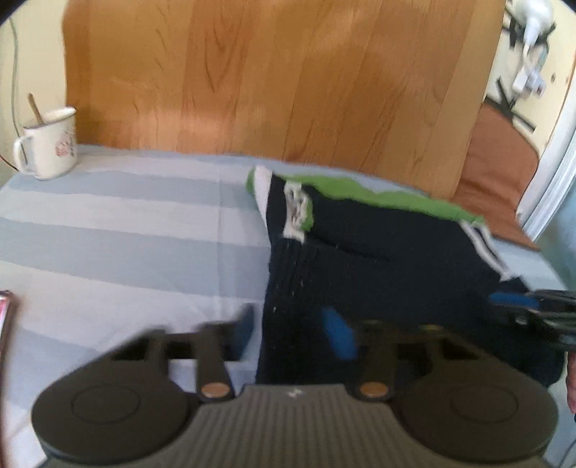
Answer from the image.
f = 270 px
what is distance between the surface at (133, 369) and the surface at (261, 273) Roughly 16.4 cm.
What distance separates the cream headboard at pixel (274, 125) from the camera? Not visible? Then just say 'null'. null
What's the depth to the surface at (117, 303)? Its depth is about 16.6 cm.
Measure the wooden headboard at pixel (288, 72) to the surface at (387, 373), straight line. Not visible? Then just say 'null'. Roughly 39.6 cm in a straight line.
